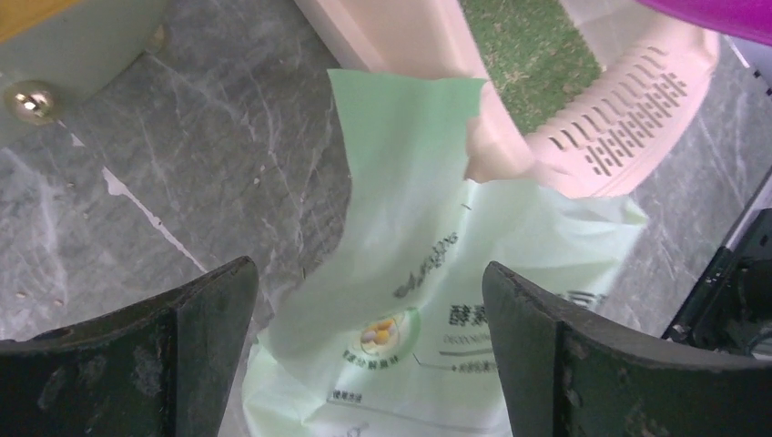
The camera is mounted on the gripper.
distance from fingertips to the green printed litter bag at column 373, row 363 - 88 mm.
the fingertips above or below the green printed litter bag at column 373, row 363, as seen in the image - Above.
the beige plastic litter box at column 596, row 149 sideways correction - 152 mm right.
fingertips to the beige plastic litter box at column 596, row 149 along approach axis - 131 mm.
